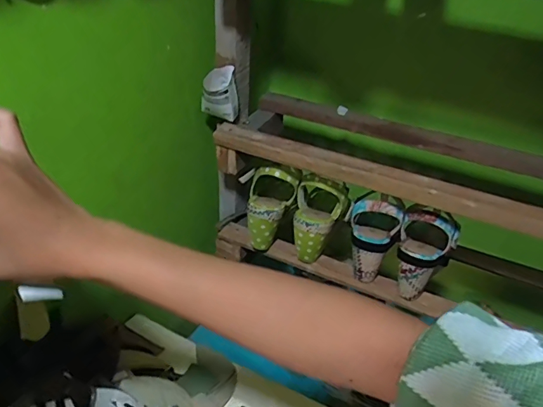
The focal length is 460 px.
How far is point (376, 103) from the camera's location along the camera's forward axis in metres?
1.032

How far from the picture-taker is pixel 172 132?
28.89 inches

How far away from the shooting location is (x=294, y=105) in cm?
82.0

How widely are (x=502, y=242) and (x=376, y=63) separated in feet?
1.379

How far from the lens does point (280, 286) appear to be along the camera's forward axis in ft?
1.026

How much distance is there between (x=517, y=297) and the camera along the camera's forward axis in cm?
99.9

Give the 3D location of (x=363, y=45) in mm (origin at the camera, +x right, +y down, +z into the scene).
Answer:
(182, -311, 911)

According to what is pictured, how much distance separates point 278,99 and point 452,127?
376 millimetres

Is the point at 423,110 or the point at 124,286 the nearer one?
the point at 124,286

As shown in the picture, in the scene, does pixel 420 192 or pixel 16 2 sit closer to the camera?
pixel 16 2

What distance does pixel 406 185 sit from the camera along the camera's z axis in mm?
625

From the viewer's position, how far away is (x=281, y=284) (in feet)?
1.028

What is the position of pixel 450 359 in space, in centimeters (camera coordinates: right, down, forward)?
(10.6, 9.3, 27.4)

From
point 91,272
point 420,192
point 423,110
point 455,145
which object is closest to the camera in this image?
point 91,272

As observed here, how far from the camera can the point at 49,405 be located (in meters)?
0.445

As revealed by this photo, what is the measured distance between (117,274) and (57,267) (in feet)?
0.116

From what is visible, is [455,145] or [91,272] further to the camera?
[455,145]

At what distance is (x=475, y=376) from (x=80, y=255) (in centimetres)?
24.4

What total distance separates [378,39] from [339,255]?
0.505 meters

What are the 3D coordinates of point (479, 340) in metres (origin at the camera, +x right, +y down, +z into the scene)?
(0.123, 0.081, 0.273)

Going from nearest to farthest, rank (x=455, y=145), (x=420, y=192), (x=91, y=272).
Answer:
(x=91, y=272) < (x=420, y=192) < (x=455, y=145)

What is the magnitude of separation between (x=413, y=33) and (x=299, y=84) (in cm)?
26.1

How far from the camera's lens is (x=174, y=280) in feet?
0.999
